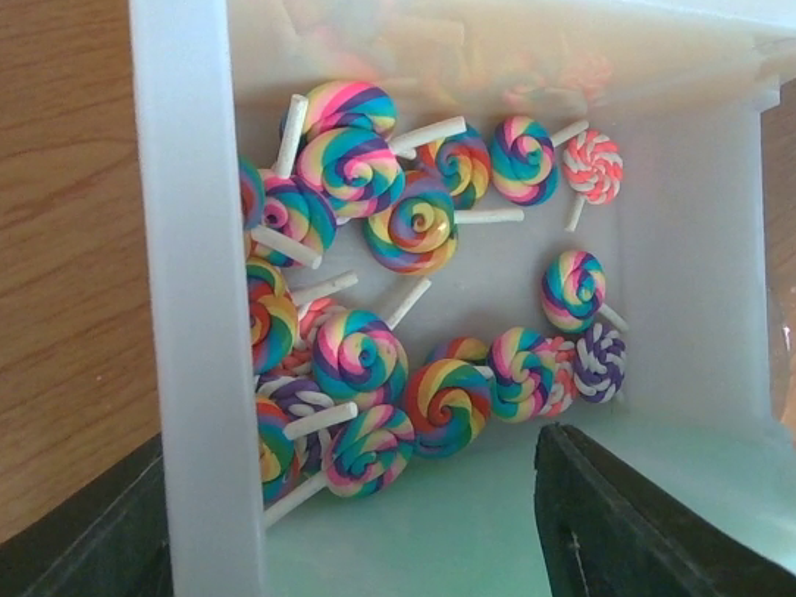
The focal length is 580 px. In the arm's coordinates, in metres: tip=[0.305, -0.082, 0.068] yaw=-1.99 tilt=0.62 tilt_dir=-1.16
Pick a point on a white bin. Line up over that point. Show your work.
White bin: at (704, 41)
Where the gripper would land: (305, 411)
Gap right in the picture ≈ 0.067 m
Gap up in the picture ≈ 0.077 m
Picture right, in the arm's axes = (cos(yaw), sin(yaw)) = (cos(-1.99), sin(-1.99)) = (-0.407, -0.913)
Picture up, in the arm's axes = (-sin(yaw), cos(yaw)) = (0.913, -0.407)
Move = gap right × picture right + gap up × picture up = 0.067 × (-0.407, -0.913) + 0.077 × (0.913, -0.407) = (0.043, -0.093) m
Target = tip + move = (0.305, -0.082) + (0.043, -0.093) = (0.348, -0.175) m
Distance to move = √(0.043² + (-0.093)²) = 0.102 m
Lined up before moving (within 0.02 m)? 0.102 ≥ 0.02, so no
